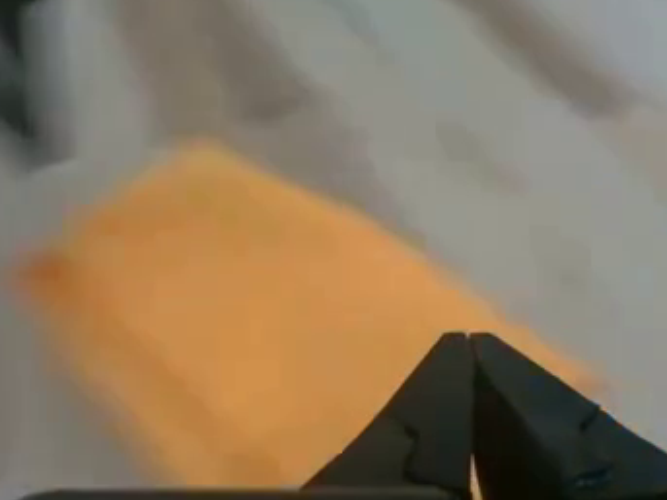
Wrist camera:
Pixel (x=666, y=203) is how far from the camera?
It's about 24.8 cm away.
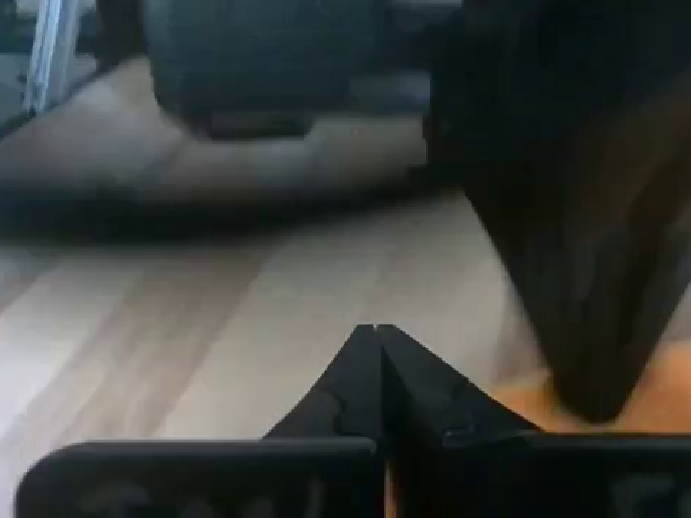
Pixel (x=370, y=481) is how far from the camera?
It's about 3.5 cm away.
